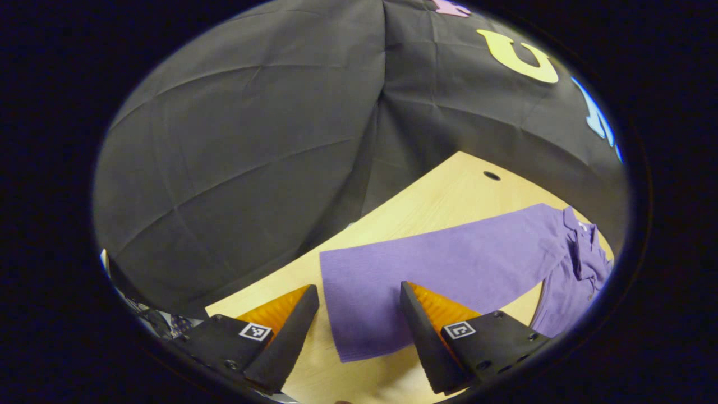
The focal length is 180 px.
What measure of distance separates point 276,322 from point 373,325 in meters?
0.088

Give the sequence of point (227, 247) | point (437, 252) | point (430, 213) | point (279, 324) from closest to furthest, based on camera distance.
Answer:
1. point (279, 324)
2. point (437, 252)
3. point (430, 213)
4. point (227, 247)

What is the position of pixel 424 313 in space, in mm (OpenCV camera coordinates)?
(42, 78, 89)

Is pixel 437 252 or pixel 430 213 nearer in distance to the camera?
pixel 437 252

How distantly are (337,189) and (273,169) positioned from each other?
0.362 metres

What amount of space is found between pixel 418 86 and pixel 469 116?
288mm

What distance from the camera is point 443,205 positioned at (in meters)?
0.288

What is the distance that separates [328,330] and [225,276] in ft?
2.209

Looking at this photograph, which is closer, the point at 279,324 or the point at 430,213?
the point at 279,324

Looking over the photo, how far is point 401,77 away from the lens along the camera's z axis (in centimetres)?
64.1

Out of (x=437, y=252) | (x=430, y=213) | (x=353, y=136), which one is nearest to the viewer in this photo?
(x=437, y=252)

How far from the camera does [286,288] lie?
0.154 meters

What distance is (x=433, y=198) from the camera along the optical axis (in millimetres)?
306

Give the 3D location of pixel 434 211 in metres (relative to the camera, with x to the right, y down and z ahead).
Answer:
(0.122, 0.010, 0.272)

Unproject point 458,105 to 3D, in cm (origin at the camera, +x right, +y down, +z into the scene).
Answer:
(41.0, -47.5, 54.4)

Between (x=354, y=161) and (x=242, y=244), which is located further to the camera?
(x=354, y=161)

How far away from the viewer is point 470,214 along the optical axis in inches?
10.53

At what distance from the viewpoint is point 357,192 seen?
988 millimetres

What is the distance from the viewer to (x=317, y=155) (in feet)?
2.210

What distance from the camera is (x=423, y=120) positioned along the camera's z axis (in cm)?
70.5

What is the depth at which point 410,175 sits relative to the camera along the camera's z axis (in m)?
0.930

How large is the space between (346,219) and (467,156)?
2.398 feet

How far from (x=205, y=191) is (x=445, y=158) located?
0.938m
